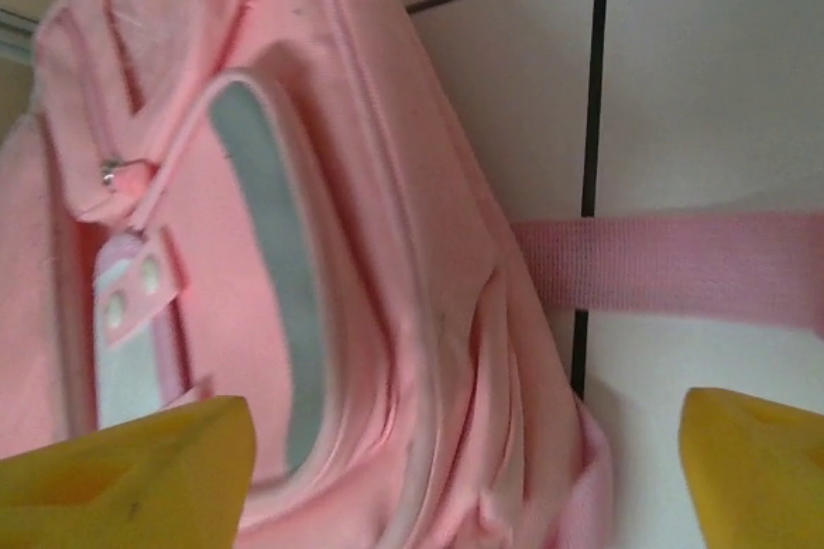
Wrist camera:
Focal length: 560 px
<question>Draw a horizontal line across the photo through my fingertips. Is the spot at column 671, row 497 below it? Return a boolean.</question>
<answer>True.</answer>
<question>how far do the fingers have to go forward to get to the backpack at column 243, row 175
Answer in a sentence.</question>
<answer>Depth-wise, along the approach, the backpack at column 243, row 175 lies in front of the fingers by 3.0 in.</answer>
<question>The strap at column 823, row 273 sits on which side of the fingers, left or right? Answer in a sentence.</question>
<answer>From the hand's current position, the strap at column 823, row 273 is to the right.</answer>
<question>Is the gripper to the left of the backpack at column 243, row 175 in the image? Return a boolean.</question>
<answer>false</answer>
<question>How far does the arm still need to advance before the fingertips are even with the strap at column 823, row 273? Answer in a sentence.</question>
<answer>Ignoring sideways offset, the strap at column 823, row 273 is ahead of the fingertips along the gripper's pointing direction by 1.2 in.</answer>
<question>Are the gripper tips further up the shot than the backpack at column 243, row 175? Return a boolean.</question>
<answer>False.</answer>
